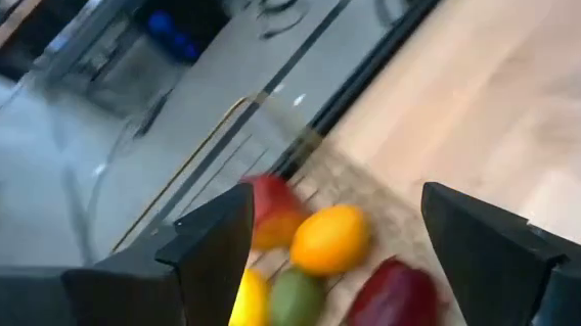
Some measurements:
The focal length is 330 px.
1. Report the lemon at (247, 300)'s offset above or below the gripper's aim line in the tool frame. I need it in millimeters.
Go 183 millimeters down.
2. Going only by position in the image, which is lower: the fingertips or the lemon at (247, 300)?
The lemon at (247, 300) is lower in the image.
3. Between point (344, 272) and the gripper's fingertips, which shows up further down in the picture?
Point (344, 272) is further down in the picture.
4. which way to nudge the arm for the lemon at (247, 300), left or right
Left, no doubt.
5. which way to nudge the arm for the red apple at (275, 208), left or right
Left, no doubt.
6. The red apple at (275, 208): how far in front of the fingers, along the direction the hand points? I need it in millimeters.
169 millimeters or so.
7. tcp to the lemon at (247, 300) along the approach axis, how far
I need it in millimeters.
140 millimeters or so.
